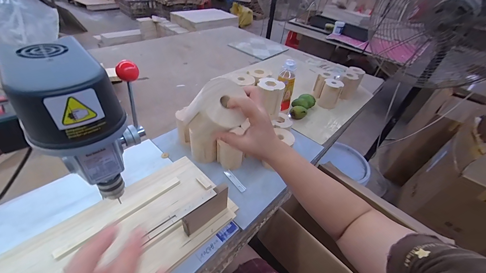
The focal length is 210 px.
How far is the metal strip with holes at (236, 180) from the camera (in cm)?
56.5
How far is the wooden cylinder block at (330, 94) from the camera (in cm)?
87.7
